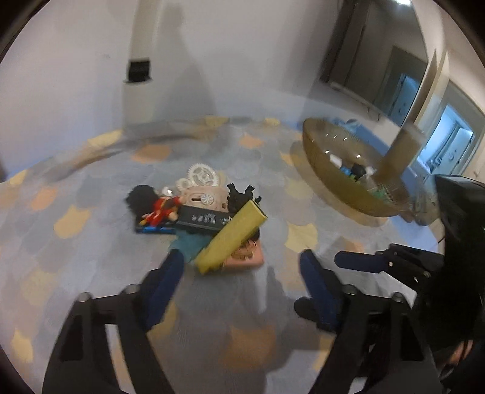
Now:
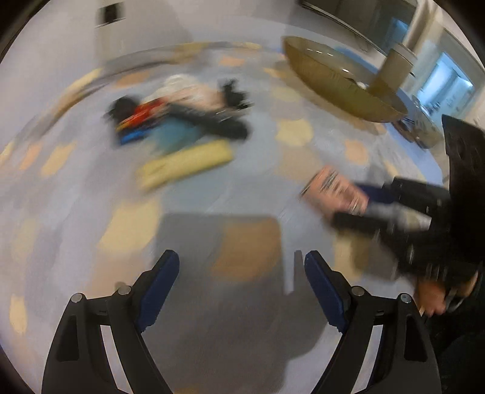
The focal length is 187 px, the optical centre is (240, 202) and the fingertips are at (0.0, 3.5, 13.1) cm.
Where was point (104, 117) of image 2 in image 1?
[122, 195]
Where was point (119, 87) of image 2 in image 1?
[141, 158]
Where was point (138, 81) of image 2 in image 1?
[160, 157]
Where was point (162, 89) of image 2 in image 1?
[183, 181]
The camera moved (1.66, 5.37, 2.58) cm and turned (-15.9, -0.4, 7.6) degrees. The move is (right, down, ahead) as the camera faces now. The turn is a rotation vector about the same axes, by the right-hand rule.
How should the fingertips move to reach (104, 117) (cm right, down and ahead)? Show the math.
Same point in image 1: (122, 195)
Lens distortion: too large to triangulate
Depth by eye ≈ 15.4 cm
Right of the camera ≈ -15.4 cm
Down from the camera ≈ -9.7 cm
Offset = (right, down, depth) − fingertips = (-15.4, -9.7, 15.4) − (0.0, 3.5, 13.1) = (-15.4, -13.2, 2.3) cm
Between the fingers? no
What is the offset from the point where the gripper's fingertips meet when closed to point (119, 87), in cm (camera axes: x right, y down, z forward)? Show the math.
Same point in image 1: (141, 158)
Lens distortion: too large to triangulate
Depth by eye ≈ 17.3 cm
Right of the camera ≈ -16.1 cm
Down from the camera ≈ -15.4 cm
Offset = (right, down, depth) − fingertips = (-16.1, -15.4, 17.3) − (0.0, 3.5, 13.1) = (-16.1, -18.9, 4.2) cm
Between the fingers? no
